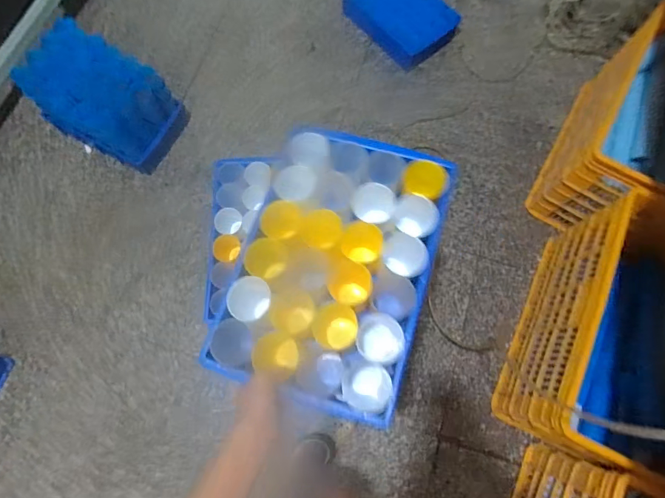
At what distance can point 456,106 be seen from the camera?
144.4 cm

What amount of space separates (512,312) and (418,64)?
3.083 ft

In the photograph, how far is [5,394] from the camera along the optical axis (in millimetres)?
1157

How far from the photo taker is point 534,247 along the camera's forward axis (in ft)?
4.349

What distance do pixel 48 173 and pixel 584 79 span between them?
6.376 feet

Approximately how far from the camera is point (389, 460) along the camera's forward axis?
3.810 ft

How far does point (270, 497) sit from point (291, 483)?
0.066 meters

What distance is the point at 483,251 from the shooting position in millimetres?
1328

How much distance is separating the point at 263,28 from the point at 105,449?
1.516m

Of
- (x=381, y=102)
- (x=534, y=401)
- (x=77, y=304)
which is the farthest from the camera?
(x=381, y=102)

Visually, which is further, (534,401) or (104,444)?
(104,444)

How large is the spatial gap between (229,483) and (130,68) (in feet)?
3.867

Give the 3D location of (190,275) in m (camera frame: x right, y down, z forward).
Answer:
(-0.451, 0.084, 1.280)

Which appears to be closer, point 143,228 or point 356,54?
point 143,228

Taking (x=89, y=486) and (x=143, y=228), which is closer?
(x=89, y=486)

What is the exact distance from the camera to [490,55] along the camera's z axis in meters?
1.596

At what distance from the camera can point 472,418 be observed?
1.199 m

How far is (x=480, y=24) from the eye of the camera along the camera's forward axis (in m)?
1.565

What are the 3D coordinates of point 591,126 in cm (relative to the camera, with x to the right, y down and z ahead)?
(73.8, -34.9, 115.1)

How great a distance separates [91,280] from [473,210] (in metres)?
1.254

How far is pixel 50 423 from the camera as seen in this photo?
113.8 centimetres

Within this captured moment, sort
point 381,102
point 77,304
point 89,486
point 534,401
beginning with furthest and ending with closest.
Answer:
point 381,102
point 77,304
point 89,486
point 534,401

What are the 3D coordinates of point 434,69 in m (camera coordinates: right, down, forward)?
(0.372, -0.653, 1.470)
